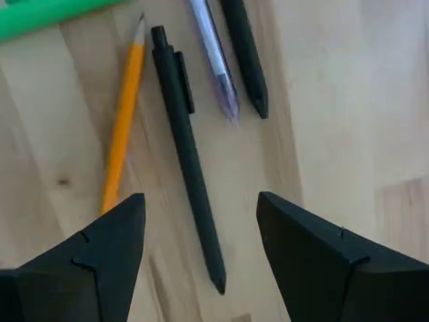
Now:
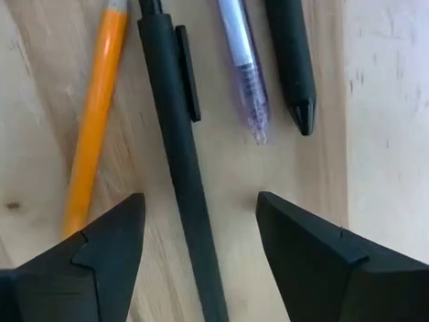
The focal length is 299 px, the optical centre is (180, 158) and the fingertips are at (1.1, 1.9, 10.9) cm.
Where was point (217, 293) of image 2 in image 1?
[215, 247]
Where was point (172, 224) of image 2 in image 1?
[178, 188]
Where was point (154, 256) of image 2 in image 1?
[165, 217]
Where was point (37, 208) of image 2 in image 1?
[81, 183]
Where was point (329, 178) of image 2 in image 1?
[283, 148]
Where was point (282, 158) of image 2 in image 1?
[250, 135]
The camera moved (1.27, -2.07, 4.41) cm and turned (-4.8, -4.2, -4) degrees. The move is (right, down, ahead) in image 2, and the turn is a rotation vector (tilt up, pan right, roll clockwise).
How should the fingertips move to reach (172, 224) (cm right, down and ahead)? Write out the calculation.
In image 1: (178, 188)
Lens distortion: small
Without the rotation = (178, 188) rotated by (4.8, 4.2, 4) degrees = (199, 163)
Disparity in y = 163 - 224 = -61 px
Pixels from centre = 163 - 158 = 5 px
Depth = (focal length · move down - pixels from centre · move ahead) / disparity = (299 · (-2.07) - 5 · 4.41) / (-61) = (-618.93 - 22.05) / (-61) = -640.98 / (-61) = 10.5 cm
Right of the camera = (x - centre x) · depth / focal length = (172 - 180) · 10.5 / 299 = -0.3 cm
Down from the camera = (y - centre y) · depth / focal length = (224 - 158) · 10.5 / 299 = 2.3 cm
Offset = (right, down, depth) - fingertips = (-0.3, 2.3, 10.5) - (1.1, 1.9, 10.9) = (-1.4, 0.4, -0.4) cm
Between the fingers? yes
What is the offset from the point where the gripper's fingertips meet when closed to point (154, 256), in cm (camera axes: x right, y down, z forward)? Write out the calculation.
In image 1: (165, 217)
Lens distortion: small
Without the rotation = (165, 217) rotated by (4.8, 4.2, 4) degrees = (184, 191)
Disparity in y = 191 - 256 = -65 px
Pixels from centre = 191 - 158 = 33 px
Depth = (focal length · move down - pixels from centre · move ahead) / disparity = (299 · (-2.07) - 33 · 4.41) / (-65) = (-618.93 - 145.53) / (-65) = -764.46 / (-65) = 11.8 cm
Right of the camera = (x - centre x) · depth / focal length = (154 - 180) · 11.8 / 299 = -1.0 cm
Down from the camera = (y - centre y) · depth / focal length = (256 - 158) · 11.8 / 299 = 3.9 cm
Offset = (right, down, depth) - fingertips = (-1.0, 3.9, 11.8) - (1.1, 1.9, 10.9) = (-2.1, 2.0, 0.9) cm
Between the fingers? no
